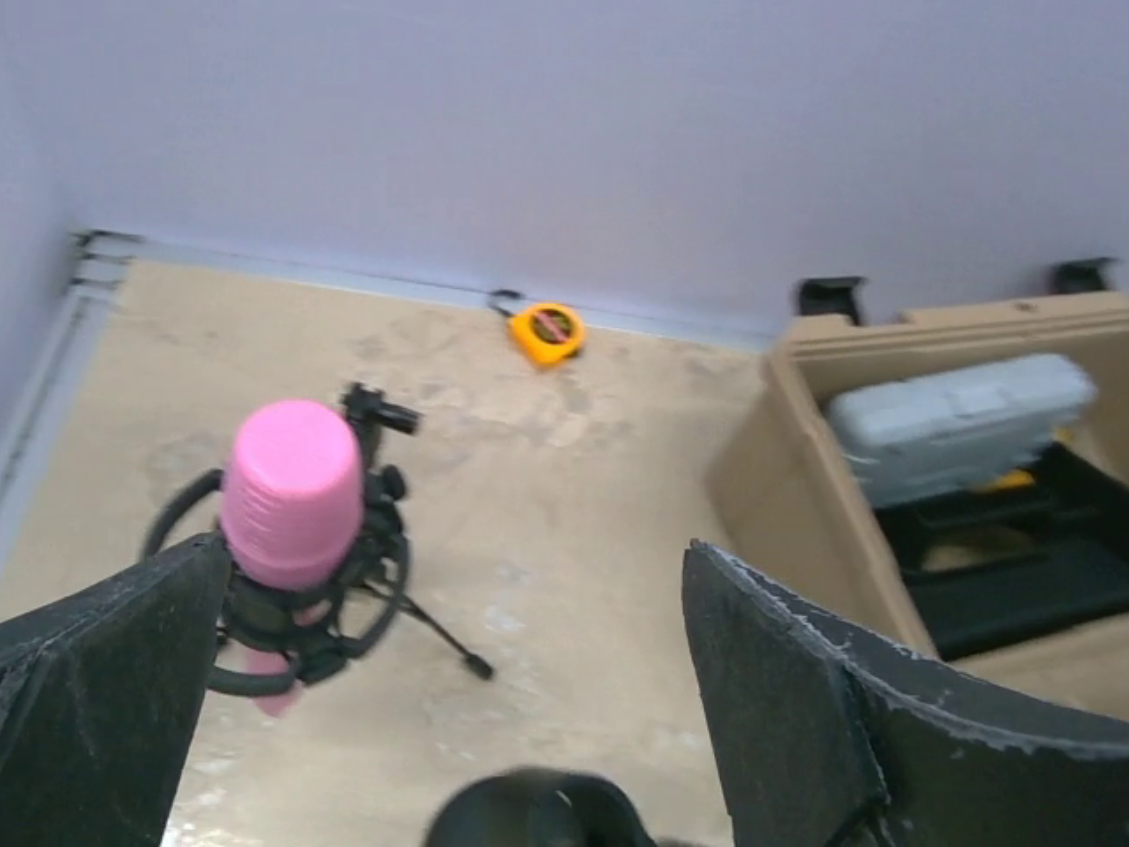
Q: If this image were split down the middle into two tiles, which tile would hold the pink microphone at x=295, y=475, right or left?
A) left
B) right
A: A
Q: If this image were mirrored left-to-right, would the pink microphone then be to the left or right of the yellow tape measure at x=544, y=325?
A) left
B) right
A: B
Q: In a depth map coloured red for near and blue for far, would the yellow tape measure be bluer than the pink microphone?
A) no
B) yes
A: B
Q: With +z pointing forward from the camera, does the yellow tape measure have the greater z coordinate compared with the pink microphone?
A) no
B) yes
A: B
